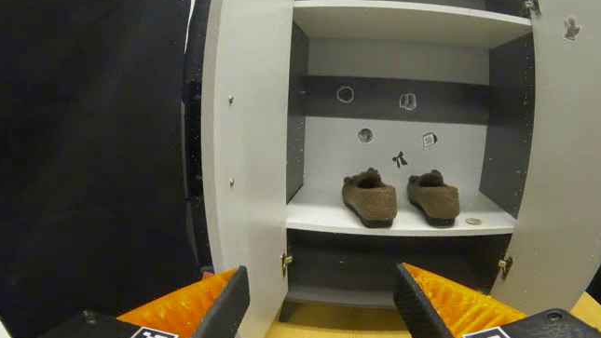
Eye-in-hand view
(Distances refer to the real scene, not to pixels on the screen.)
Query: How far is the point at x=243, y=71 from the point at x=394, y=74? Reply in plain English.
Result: Somewhere around 19.7 in.
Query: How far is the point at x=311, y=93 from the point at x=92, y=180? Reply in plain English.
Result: Somewhere around 28.4 in.
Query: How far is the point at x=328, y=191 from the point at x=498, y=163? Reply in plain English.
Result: Somewhere around 16.7 in.
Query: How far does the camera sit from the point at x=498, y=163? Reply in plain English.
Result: Roughly 22.9 in.
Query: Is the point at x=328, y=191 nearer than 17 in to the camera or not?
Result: no
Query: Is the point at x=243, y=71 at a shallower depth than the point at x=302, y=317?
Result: yes
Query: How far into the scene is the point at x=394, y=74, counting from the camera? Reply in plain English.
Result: Depth: 27.0 in.
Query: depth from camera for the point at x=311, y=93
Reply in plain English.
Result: That's 29.3 in.
